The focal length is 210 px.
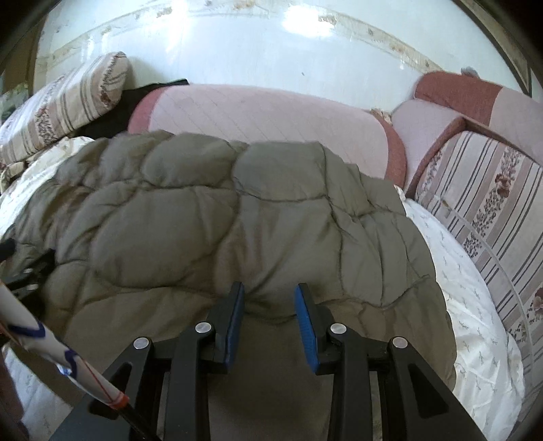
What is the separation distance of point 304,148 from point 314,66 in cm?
62.1

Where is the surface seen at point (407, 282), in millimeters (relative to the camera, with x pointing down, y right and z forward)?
(44, 128, 157)

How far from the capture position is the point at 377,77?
0.547 meters

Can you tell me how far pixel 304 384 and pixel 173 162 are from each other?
0.202m

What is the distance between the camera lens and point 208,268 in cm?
12.5

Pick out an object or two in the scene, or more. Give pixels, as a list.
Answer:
- white tube (34, 343)

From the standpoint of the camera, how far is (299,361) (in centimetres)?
10.2

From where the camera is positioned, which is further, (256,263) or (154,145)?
(154,145)

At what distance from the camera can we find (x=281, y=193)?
17.7 cm

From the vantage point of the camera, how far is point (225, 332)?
0.076m

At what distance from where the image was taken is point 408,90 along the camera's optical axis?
557 mm

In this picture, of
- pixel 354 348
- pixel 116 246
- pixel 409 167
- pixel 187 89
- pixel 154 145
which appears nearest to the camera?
pixel 354 348

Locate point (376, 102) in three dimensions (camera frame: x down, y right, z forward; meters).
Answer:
(-0.514, 0.426, 0.616)

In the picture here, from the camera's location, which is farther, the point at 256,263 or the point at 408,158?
the point at 408,158

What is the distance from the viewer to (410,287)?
15.4 centimetres

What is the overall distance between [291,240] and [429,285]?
0.143 metres

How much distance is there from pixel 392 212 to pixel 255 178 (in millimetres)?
165

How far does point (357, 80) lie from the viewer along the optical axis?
0.568 m
